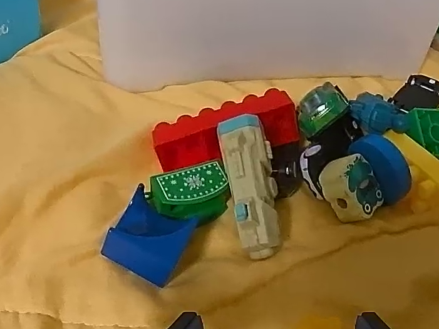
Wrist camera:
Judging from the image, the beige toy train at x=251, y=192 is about seven centimetres long.
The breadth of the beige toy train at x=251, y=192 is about two centimetres.
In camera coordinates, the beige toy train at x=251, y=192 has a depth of twenty-one centimetres.
